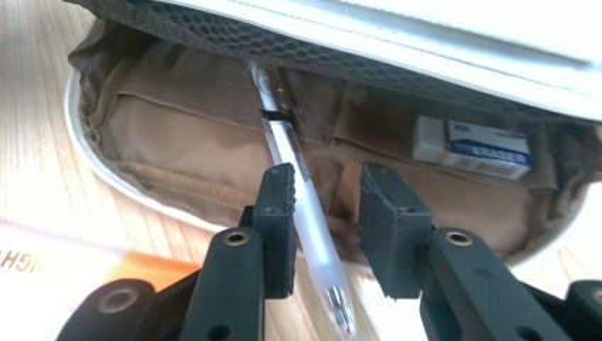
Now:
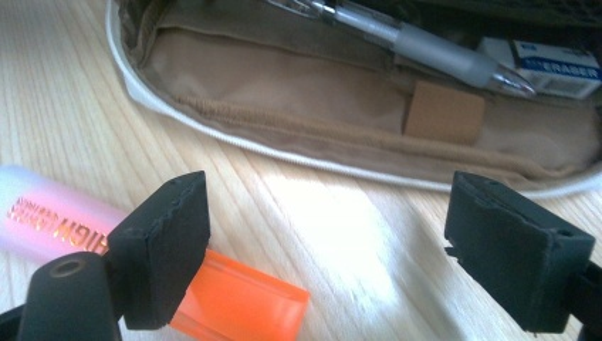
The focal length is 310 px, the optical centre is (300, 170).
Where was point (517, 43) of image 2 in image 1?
[451, 123]
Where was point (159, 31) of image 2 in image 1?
[120, 96]
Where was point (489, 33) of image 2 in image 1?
[428, 109]
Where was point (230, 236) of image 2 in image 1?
hidden
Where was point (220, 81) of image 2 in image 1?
[168, 148]
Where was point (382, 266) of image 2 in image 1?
out of view
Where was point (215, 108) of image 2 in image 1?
[157, 177]
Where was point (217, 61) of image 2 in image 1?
[169, 128]
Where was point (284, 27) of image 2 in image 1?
[235, 95]
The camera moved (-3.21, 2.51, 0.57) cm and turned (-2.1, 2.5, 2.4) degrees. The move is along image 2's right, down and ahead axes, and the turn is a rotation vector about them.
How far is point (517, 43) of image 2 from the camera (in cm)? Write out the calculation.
Match in image 1: (451, 123)
Lens distortion: small
Corrected for the turn = (451, 123) rotated by (2.1, -2.5, -2.4) degrees = (433, 106)
Parallax in x = 433 − 517 = -84 px
Pixels from centre = 433 − 300 = 133 px
Depth = (focal length × move right − pixels from centre × move ahead) / parallax = (310 × (-3.21) − 133 × 0.57) / (-84) = (-995.1 − 75.81) / (-84) = -1070.91 / (-84) = 12.7 cm
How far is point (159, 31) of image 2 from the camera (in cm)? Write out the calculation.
Match in image 1: (120, 96)
Lens distortion: small
Corrected for the turn = (120, 96) rotated by (2.1, -2.5, -2.4) degrees = (96, 90)
Parallax in x = 96 − 159 = -63 px
Pixels from centre = 96 − 300 = -204 px
Depth = (focal length × move right − pixels from centre × move ahead) / parallax = (310 × (-3.21) − (-204) × 0.57) / (-63) = (-995.1 − (-116.28)) / (-63) = -878.82 / (-63) = 13.9 cm
